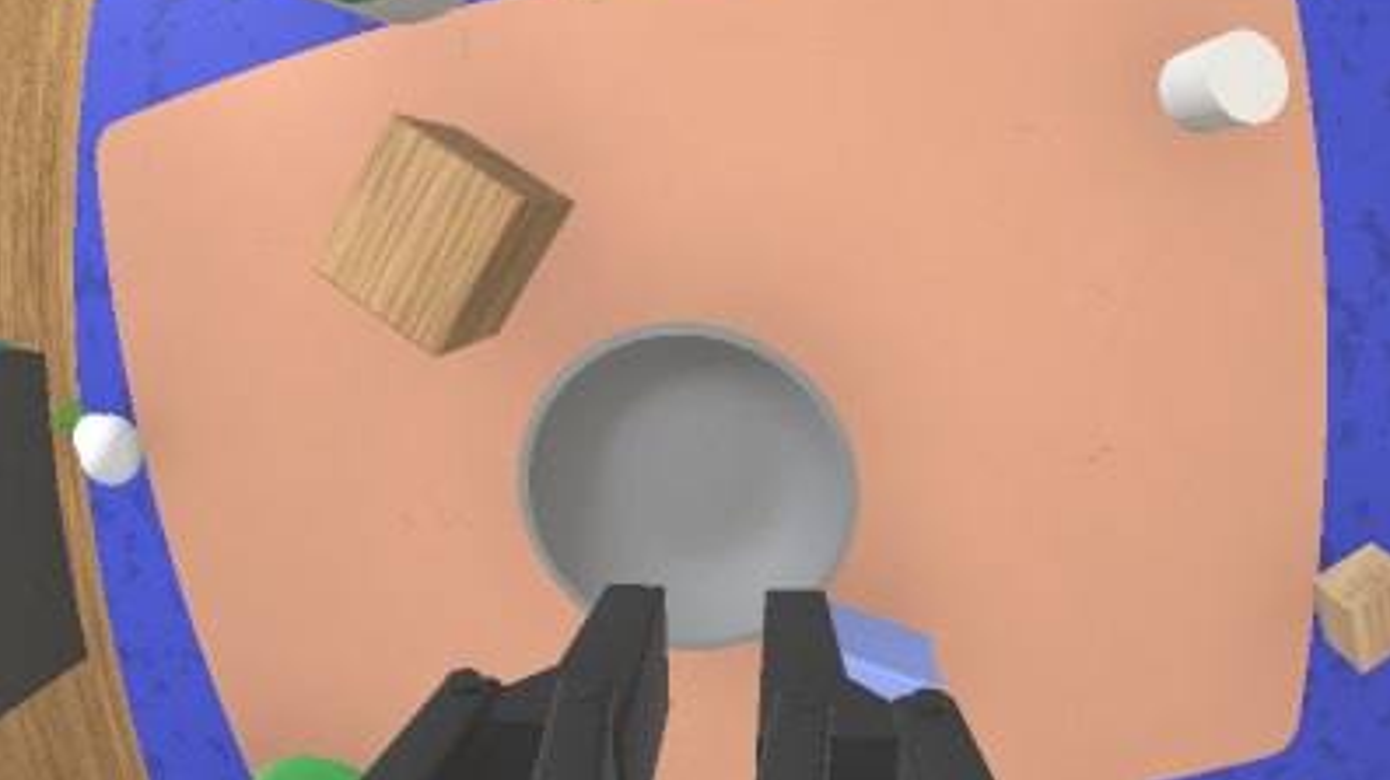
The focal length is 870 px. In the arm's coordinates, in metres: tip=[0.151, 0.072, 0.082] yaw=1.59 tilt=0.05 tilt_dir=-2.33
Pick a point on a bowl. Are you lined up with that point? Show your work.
Bowl: pixel (687, 477)
Where the gripper would land: (756, 477)
Gap right in the image ~ -0.019 m
Gap up in the image ~ -0.001 m
Image right, in the arm's axes = (cos(yaw), sin(yaw)) = (cos(1.59), sin(1.59)) = (-0.019, 1.000)
Image up, in the arm's axes = (-sin(yaw), cos(yaw)) = (-1.000, -0.019)
Move = gap right * image right + gap up * image up = -0.019 * (-0.019, 1.000) + (-0.001) * (-1.000, -0.019) = (0.001, -0.019) m
Goal = tip + move = (0.151, 0.072) + (0.001, -0.019) = (0.152, 0.053) m
Distance to move = sqrt(0.001**2 + (-0.019)**2) = 0.019 m
Lined up (within 0.02 m)? 0.019 < 0.02, so yes
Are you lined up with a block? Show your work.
Block: pixel (439, 236)
Where the gripper would land: (756, 477)
Gap right in the image ~ -0.070 m
Gap up in the image ~ 0.064 m
Image right, in the arm's axes = (cos(yaw), sin(yaw)) = (cos(1.59), sin(1.59)) = (-0.019, 1.000)
Image up, in the arm's axes = (-sin(yaw), cos(yaw)) = (-1.000, -0.019)
Move = gap right * image right + gap up * image up = -0.070 * (-0.019, 1.000) + 0.064 * (-1.000, -0.019) = (-0.063, -0.071) m
Goal = tip + move = (0.151, 0.072) + (-0.063, -0.071) = (0.088, 0.001) m
Distance to move = sqrt((-0.063)**2 + (-0.071)**2) = 0.095 m
Lined up (within 0.02 m)? 0.095 >= 0.02, so no
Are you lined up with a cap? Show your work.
Cap: pixel (1223, 82)
Where the gripper would land: (756, 477)
Gap right in the image ~ 0.109 m
Gap up in the image ~ 0.107 m
Image right, in the arm's axes = (cos(yaw), sin(yaw)) = (cos(1.59), sin(1.59)) = (-0.019, 1.000)
Image up, in the arm's axes = (-sin(yaw), cos(yaw)) = (-1.000, -0.019)
Move = gap right * image right + gap up * image up = 0.109 * (-0.019, 1.000) + 0.107 * (-1.000, -0.019) = (-0.109, 0.107) m
Goal = tip + move = (0.151, 0.072) + (-0.109, 0.107) = (0.042, 0.179) m
Distance to move = sqrt((-0.109)**2 + 0.107**2) = 0.153 m
Lined up (within 0.02 m)? 0.153 >= 0.02, so no
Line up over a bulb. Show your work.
Bulb: pixel (103, 442)
Where the gripper would land: (756, 477)
Gap right in the image ~ -0.212 m
Gap up in the image ~ 0.004 m
Image right, in the arm's axes = (cos(yaw), sin(yaw)) = (cos(1.59), sin(1.59)) = (-0.019, 1.000)
Image up, in the arm's axes = (-sin(yaw), cos(yaw)) = (-1.000, -0.019)
Move = gap right * image right + gap up * image up = -0.212 * (-0.019, 1.000) + 0.004 * (-1.000, -0.019) = (0.000, -0.212) m
Goal = tip + move = (0.151, 0.072) + (0.000, -0.212) = (0.151, -0.140) m
Distance to move = sqrt(0.000**2 + (-0.212)**2) = 0.212 m
Lined up before moving (within 0.02 m)? 0.212 >= 0.02, so no
